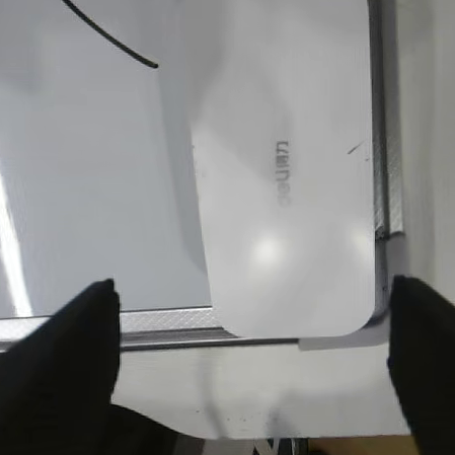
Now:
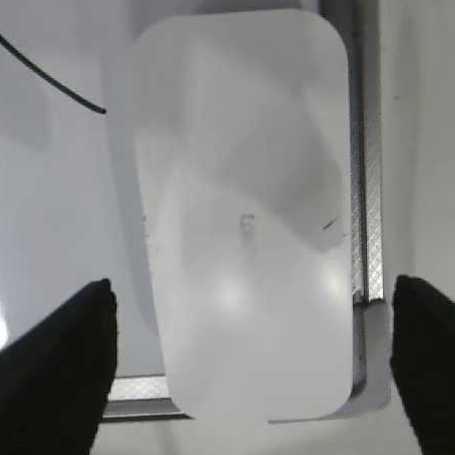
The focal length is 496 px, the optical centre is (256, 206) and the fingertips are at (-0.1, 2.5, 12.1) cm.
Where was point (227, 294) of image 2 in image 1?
[263, 222]
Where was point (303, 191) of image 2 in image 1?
[330, 118]
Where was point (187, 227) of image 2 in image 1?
[229, 154]
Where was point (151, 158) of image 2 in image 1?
[198, 91]
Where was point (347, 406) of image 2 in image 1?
[367, 334]
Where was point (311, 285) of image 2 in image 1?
[337, 212]
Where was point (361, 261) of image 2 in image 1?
[383, 199]
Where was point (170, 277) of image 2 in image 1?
[215, 200]
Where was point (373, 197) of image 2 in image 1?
[392, 137]
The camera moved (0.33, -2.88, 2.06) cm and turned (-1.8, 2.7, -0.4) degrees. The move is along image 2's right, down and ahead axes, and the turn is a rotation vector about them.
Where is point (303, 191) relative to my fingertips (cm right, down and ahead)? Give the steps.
Match in image 1: (330, 118)
Lens distortion: small
With the camera's turn undone = (330, 118) rotated by (1.8, -2.7, 0.4) degrees = (307, 103)
Parallax in y = 103 - 191 = -88 px
Pixels from centre = 103 - 206 = -103 px
Depth = (focal length * move down - pixels from centre * move ahead) / parallax = (496 * (-2.88) - (-103) * 2.06) / (-88) = (-1428.48 - (-212.18)) / (-88) = -1216.3 / (-88) = 13.8 cm
Right of the camera = (x - centre x) * depth / focal length = (303 - 256) * 13.8 / 496 = 1.3 cm
Down from the camera = (y - centre y) * depth / focal length = (191 - 206) * 13.8 / 496 = -0.4 cm
From the fingertips = (right, down, depth) - fingertips = (1.3, -0.4, 13.8) - (-0.1, 2.5, 12.1) = (1.4, -2.9, 1.7) cm
Between the fingers? no
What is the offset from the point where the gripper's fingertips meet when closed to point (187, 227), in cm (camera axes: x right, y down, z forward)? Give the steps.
Match in image 1: (229, 154)
Lens distortion: small
With the camera's turn undone = (229, 154) rotated by (1.8, -2.7, 0.4) degrees = (206, 138)
Parallax in y = 138 - 227 = -89 px
Pixels from centre = 138 - 206 = -68 px
Depth = (focal length * move down - pixels from centre * move ahead) / parallax = (496 * (-2.88) - (-68) * 2.06) / (-89) = (-1428.48 - (-140.08)) / (-89) = -1288.4 / (-89) = 14.5 cm
Right of the camera = (x - centre x) * depth / focal length = (187 - 256) * 14.5 / 496 = -2.0 cm
Down from the camera = (y - centre y) * depth / focal length = (227 - 206) * 14.5 / 496 = 0.6 cm
From the fingertips = (right, down, depth) - fingertips = (-2.0, 0.6, 14.5) - (-0.1, 2.5, 12.1) = (-1.9, -1.9, 2.4) cm
Between the fingers? no
